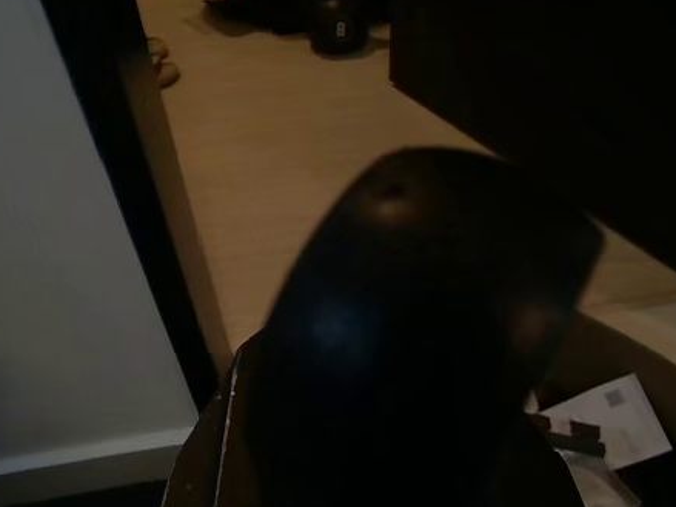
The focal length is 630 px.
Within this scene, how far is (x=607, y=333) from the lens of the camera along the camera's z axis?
2.302 ft

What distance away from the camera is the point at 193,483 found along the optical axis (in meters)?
0.071

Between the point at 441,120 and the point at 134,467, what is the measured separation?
0.864 metres

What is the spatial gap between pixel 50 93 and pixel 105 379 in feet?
1.072

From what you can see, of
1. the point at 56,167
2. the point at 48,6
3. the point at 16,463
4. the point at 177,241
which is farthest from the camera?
the point at 16,463

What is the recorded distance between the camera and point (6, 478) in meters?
0.680

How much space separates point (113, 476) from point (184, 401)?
152mm

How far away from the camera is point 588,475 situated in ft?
2.099

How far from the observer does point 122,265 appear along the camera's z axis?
0.501 meters

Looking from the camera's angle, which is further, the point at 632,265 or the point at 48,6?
the point at 632,265

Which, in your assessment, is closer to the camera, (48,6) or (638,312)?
(48,6)

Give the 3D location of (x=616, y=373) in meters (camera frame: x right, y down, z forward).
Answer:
(0.310, 0.133, 0.718)

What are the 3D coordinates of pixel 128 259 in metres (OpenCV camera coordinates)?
(-0.172, 0.005, 0.498)

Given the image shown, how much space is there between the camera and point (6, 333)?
0.528 metres

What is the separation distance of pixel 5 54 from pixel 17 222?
0.140 meters

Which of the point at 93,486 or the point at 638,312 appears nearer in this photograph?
the point at 93,486

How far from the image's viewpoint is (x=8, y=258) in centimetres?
46.7

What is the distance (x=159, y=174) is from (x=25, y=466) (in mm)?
418

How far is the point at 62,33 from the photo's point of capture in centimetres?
35.0

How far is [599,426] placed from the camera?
699 millimetres

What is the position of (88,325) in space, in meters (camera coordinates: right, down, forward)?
(-0.224, 0.065, 0.545)

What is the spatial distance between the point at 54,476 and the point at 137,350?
0.235m

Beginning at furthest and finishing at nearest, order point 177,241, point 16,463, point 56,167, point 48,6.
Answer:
point 16,463 > point 177,241 > point 56,167 > point 48,6
